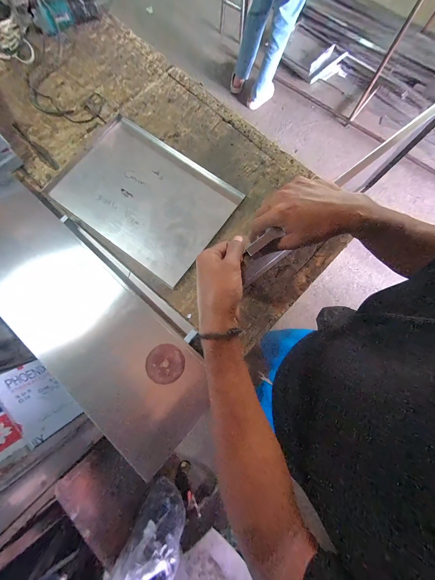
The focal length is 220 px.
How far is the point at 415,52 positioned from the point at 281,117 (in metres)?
1.10

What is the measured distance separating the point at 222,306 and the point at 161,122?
30.37 inches

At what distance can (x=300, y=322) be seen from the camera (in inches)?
56.22

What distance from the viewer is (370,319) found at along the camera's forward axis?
0.46 meters

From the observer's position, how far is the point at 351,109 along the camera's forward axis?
5.566ft

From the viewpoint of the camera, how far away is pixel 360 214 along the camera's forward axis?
277 mm

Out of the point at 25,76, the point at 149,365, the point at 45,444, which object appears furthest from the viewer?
the point at 45,444

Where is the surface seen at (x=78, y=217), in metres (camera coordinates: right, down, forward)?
(-0.409, -0.212, 0.655)

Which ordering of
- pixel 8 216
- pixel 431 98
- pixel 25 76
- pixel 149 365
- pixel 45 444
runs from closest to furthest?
pixel 149 365
pixel 8 216
pixel 25 76
pixel 45 444
pixel 431 98

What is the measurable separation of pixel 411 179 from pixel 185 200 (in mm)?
1742

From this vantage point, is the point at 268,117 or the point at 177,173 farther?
the point at 268,117

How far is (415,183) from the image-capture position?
1542 mm

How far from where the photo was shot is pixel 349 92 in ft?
5.65

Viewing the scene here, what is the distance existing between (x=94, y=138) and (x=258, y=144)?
1.745 feet

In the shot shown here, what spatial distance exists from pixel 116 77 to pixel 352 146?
1658mm

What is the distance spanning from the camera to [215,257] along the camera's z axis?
29.7 cm

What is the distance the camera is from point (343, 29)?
178.2 cm

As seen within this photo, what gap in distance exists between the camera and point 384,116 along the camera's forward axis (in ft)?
5.55

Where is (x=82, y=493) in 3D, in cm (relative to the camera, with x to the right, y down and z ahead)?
(-43.9, 65.9, 72.3)

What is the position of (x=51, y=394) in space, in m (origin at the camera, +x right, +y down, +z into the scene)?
(-0.831, 0.524, 1.119)

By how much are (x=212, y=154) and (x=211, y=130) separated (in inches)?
3.40

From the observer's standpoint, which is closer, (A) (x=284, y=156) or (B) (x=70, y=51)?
(A) (x=284, y=156)

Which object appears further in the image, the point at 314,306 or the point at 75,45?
the point at 314,306
